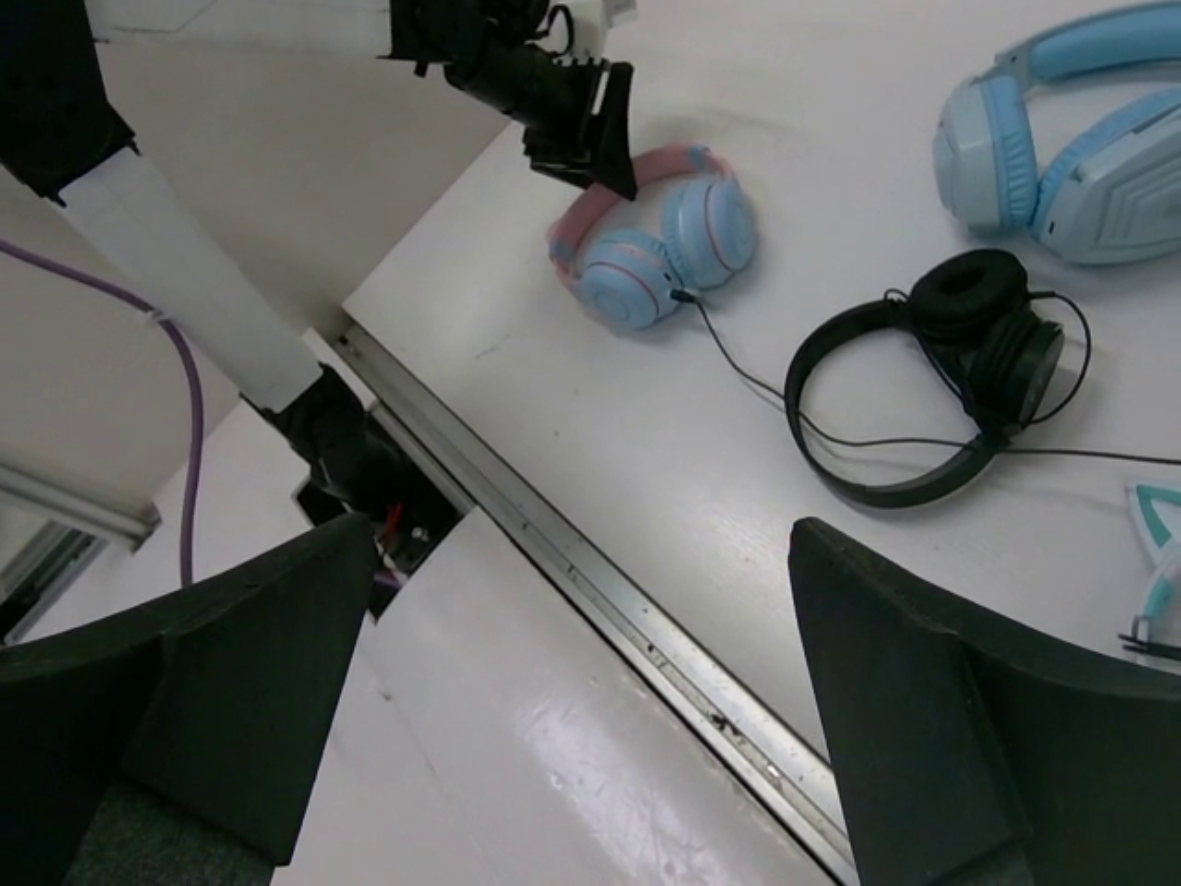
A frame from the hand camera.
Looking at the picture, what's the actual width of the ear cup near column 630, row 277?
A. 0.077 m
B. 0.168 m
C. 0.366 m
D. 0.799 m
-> A.
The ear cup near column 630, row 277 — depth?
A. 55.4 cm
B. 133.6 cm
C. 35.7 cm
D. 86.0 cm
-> A.
